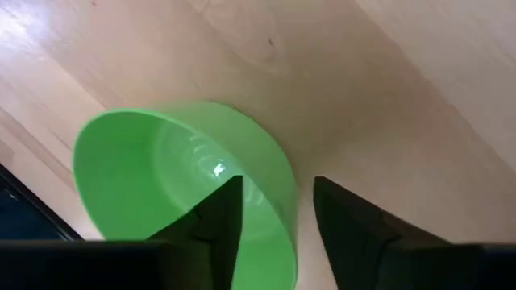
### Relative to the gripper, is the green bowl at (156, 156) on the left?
Yes.

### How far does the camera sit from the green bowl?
156 millimeters.

